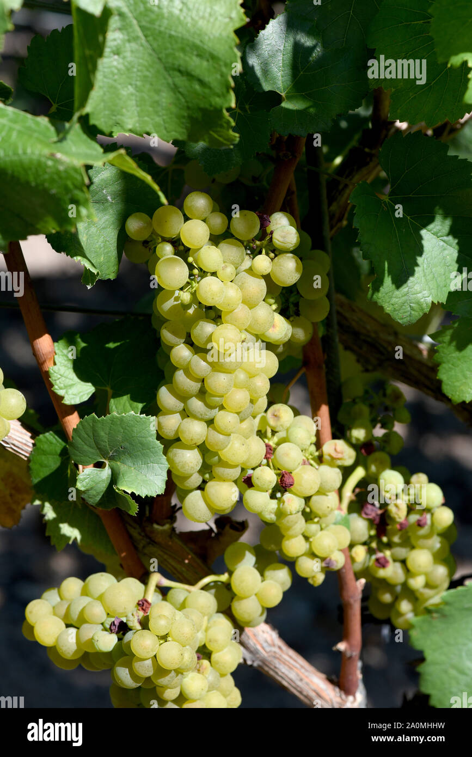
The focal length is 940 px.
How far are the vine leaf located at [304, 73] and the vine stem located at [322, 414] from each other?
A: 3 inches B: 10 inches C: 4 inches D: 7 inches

D

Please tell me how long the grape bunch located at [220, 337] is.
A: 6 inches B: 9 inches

A

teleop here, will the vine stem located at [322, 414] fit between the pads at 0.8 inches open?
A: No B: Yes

B

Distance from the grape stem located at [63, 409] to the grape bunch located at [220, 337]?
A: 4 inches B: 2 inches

A

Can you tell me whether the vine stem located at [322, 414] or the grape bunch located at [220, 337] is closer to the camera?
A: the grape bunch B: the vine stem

A

